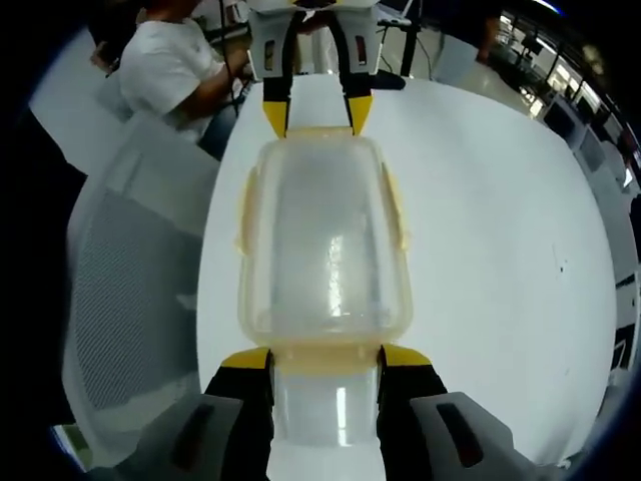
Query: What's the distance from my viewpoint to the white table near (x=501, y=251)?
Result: Around 218 millimetres.
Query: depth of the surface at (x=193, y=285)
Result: Around 245 millimetres.
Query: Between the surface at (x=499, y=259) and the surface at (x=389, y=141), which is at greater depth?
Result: The surface at (x=389, y=141).
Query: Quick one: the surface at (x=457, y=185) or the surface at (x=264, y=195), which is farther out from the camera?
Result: The surface at (x=457, y=185).
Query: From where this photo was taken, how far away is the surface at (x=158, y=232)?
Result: Around 207 millimetres.
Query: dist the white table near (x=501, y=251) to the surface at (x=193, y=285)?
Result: Around 425 millimetres.
